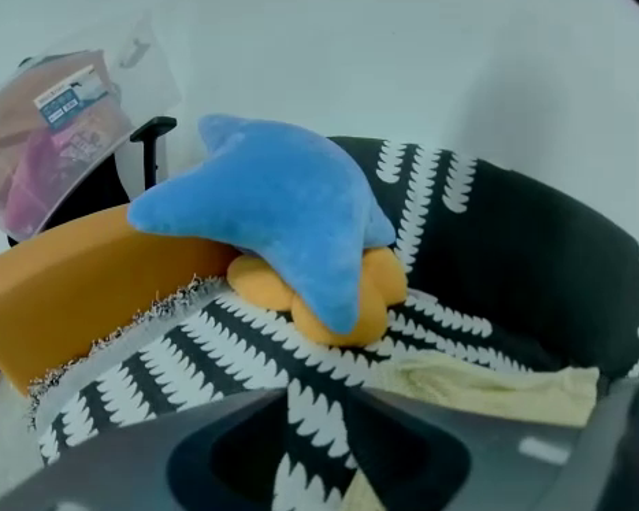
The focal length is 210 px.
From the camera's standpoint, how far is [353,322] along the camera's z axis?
0.720 ft

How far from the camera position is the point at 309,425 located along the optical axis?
5.68 inches

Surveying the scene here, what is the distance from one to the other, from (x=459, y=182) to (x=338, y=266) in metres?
0.288

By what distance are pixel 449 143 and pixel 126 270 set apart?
1.879 feet

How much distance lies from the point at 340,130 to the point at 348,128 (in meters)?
0.021

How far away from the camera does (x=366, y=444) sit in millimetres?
66

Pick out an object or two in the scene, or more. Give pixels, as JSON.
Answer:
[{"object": "shorts", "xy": [501, 388]}]

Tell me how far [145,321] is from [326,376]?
0.798 feet

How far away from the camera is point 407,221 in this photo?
36.5 cm

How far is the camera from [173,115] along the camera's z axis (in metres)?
0.775

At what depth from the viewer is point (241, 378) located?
18.0cm

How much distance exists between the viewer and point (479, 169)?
1.014ft

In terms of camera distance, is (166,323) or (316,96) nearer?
(166,323)

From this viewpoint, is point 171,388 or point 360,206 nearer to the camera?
point 171,388

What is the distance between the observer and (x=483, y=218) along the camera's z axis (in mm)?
305

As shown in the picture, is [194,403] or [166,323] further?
[166,323]

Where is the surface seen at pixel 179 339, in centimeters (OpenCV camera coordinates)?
(-18.1, 10.4, 21.9)

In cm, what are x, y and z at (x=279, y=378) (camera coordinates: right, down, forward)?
(-4.1, 12.8, 18.8)
